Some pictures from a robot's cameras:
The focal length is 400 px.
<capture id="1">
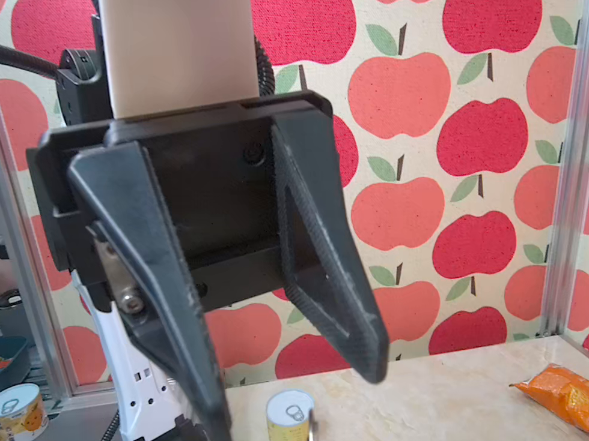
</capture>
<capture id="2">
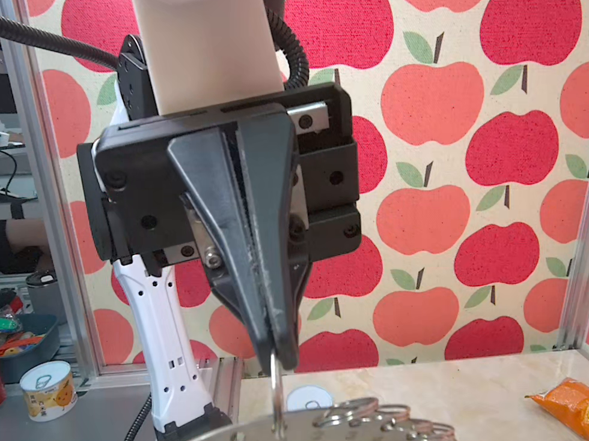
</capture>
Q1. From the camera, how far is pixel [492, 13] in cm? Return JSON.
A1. {"answer_cm": 68.9}

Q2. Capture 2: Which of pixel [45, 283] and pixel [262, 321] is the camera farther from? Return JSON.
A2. {"answer": "pixel [45, 283]"}

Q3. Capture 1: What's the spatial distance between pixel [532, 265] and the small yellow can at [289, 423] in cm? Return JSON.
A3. {"answer_cm": 61.4}

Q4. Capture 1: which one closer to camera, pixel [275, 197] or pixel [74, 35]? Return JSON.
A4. {"answer": "pixel [275, 197]"}

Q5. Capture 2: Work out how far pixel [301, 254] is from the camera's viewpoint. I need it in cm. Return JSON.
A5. {"answer_cm": 16.7}

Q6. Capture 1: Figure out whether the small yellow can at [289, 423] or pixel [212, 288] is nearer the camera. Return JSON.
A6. {"answer": "pixel [212, 288]"}

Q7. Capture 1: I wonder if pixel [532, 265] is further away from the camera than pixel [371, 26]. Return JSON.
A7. {"answer": true}

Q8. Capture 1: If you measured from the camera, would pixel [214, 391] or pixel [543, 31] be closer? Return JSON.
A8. {"answer": "pixel [214, 391]"}

